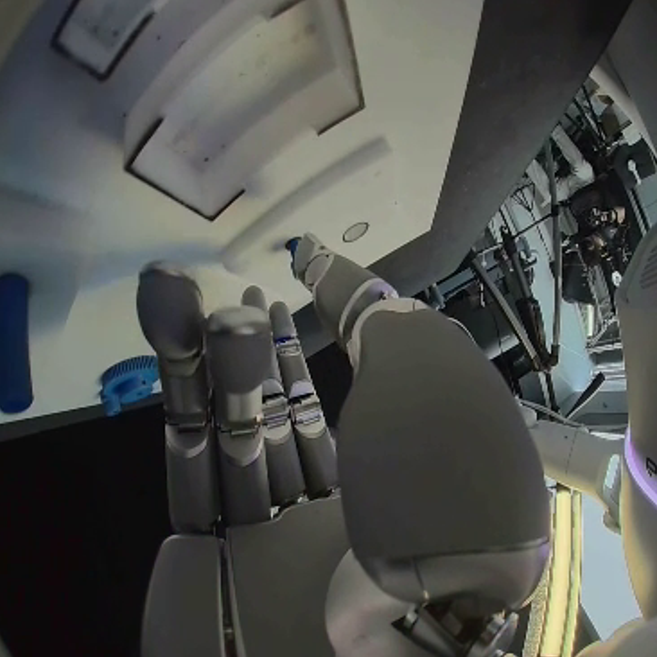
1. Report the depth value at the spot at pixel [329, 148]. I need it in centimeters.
10.5 cm
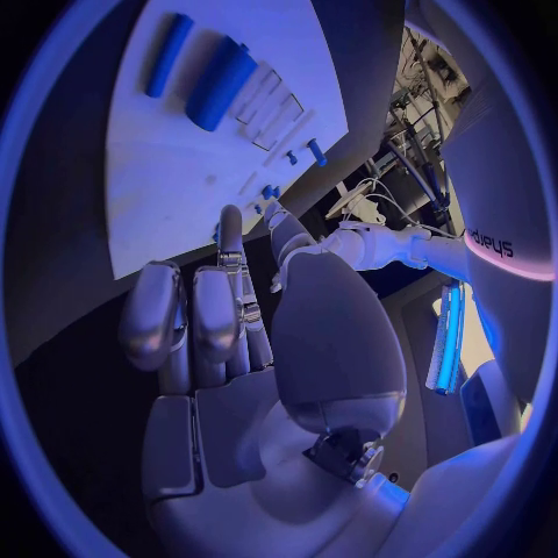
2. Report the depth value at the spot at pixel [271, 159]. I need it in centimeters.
23.6 cm
